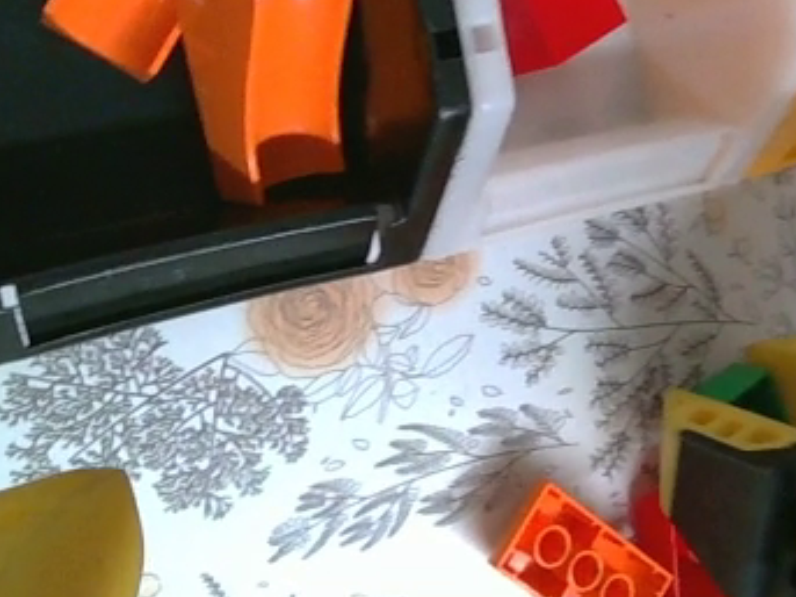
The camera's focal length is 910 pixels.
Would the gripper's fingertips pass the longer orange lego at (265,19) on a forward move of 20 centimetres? Yes.
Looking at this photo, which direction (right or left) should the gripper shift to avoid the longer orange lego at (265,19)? Right.
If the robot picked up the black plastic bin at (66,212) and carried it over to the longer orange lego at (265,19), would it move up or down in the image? Up.
